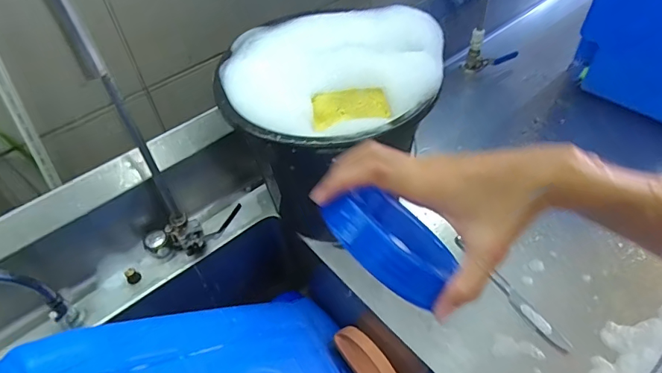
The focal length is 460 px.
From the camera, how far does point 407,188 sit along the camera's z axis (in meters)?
0.306

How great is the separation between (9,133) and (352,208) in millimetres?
725

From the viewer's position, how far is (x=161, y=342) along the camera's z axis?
1.528ft

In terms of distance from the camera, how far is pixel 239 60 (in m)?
0.650

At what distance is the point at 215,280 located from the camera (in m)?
0.818

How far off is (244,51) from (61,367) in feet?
1.496

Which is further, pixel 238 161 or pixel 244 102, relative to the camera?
pixel 238 161

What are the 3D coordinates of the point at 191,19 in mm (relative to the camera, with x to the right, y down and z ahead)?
(-268, -319, 872)

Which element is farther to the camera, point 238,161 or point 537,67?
point 537,67

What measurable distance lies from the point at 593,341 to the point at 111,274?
73.4 centimetres

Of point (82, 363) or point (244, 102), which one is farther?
point (244, 102)

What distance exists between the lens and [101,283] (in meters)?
0.727

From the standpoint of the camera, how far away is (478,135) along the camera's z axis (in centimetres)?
91.6

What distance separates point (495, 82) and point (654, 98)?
0.322 metres

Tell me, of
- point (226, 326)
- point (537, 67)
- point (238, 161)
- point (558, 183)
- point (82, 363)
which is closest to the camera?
point (558, 183)

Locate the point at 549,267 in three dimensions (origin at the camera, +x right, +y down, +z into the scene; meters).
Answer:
(0.346, 0.128, 0.719)

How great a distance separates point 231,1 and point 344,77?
0.411 metres

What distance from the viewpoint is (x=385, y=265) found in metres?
0.295

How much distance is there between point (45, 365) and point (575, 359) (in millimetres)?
636

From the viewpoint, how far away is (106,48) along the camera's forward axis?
803 mm

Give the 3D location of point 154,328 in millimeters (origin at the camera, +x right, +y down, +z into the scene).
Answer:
(-188, 151, 484)

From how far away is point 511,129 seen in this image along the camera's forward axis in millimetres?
919

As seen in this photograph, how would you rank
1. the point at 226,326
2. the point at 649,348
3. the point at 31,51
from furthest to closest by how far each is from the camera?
1. the point at 31,51
2. the point at 649,348
3. the point at 226,326
